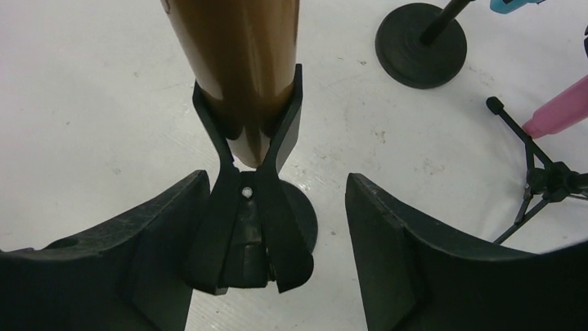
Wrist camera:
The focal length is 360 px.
the depth at the stand at (x=554, y=183)?
about 357 mm
how far left-right is the stand at (x=554, y=183) relative to the hand
right 279 mm
